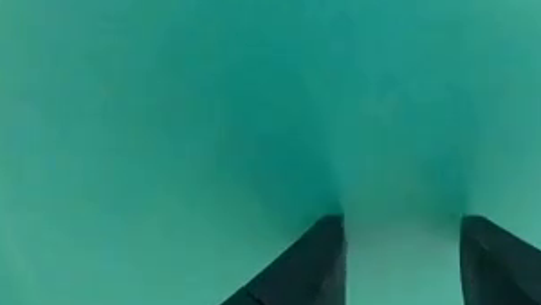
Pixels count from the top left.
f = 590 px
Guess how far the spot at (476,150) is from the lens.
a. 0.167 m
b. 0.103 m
b.
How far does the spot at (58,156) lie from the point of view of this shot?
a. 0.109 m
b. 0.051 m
a.
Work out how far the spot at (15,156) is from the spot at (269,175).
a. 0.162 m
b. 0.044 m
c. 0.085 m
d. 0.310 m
b.
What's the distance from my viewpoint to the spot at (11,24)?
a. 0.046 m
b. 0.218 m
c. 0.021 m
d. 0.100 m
d.
